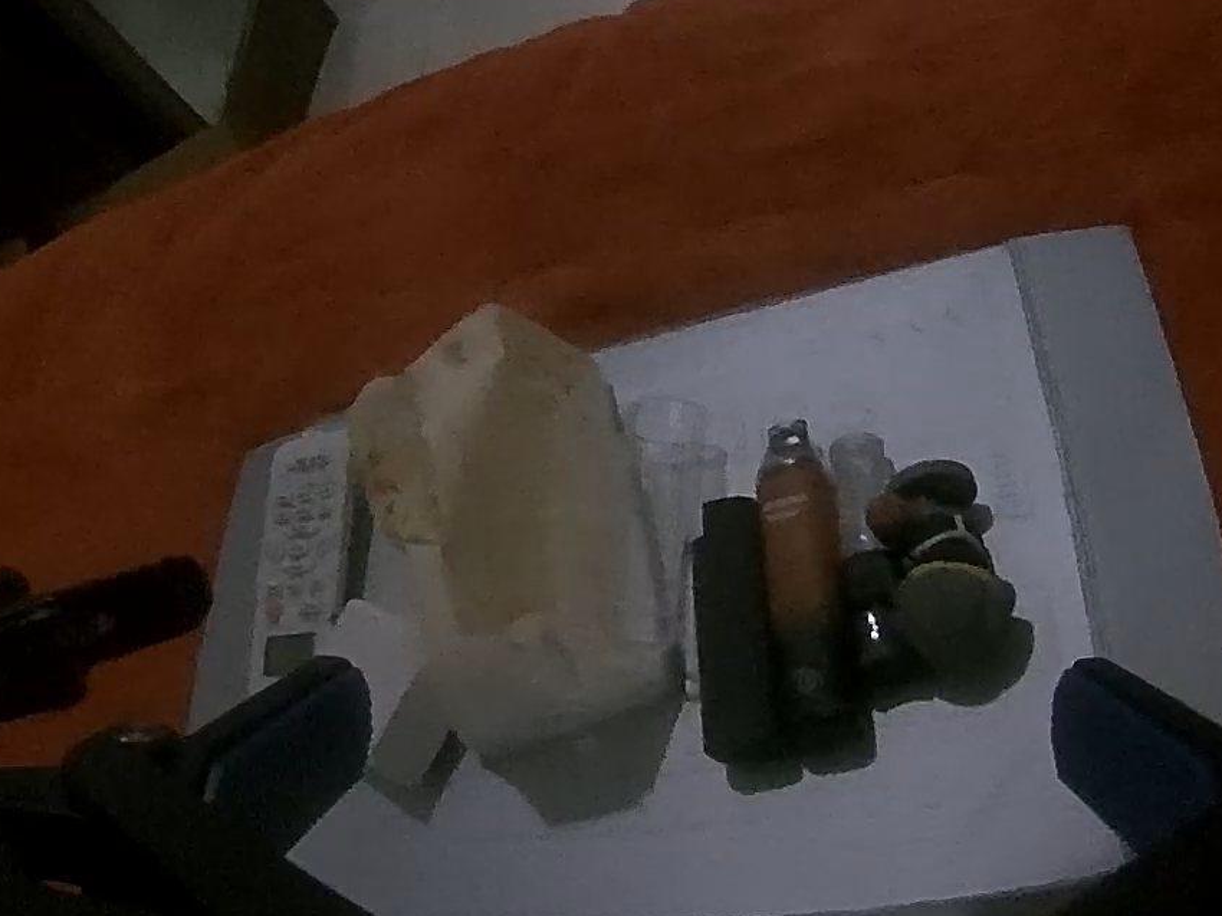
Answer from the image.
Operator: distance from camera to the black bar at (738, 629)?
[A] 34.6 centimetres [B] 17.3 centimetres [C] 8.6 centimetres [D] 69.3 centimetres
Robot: A
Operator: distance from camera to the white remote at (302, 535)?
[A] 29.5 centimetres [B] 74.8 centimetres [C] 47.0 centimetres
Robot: C
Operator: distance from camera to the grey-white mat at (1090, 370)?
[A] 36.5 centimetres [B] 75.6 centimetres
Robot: A
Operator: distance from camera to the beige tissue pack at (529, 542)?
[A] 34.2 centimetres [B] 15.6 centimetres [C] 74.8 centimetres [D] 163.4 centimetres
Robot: A
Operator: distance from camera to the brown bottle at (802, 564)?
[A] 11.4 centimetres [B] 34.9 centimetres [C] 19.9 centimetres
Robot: B
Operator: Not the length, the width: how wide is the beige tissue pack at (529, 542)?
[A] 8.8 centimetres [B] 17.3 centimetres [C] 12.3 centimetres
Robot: A
